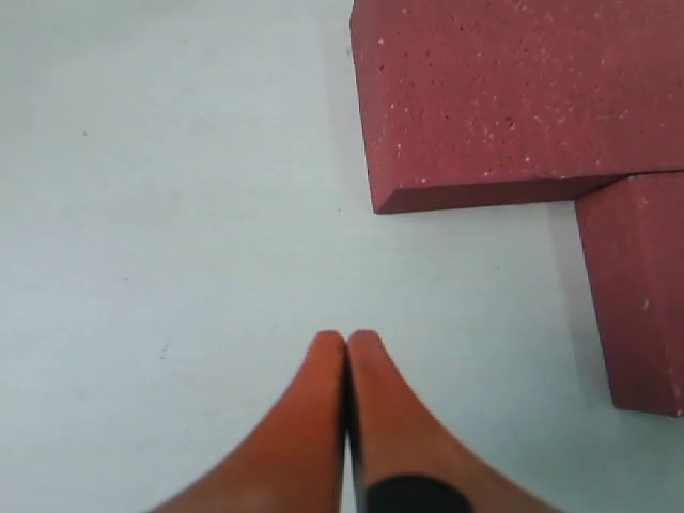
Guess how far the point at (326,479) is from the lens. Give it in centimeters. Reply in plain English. Along the camera's viewing axis, the point at (326,479) is 6.5 cm out.
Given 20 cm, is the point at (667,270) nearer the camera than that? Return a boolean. False
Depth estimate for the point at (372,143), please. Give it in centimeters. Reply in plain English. From the lens, the point at (372,143) is about 29.1 cm away.
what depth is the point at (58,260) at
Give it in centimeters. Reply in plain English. The z-distance from the camera to the point at (58,260) is 27.0 cm.
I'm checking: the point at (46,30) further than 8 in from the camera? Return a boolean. True
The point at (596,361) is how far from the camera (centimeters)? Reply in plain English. From where the picture was taken, the point at (596,361) is about 30.5 cm away.
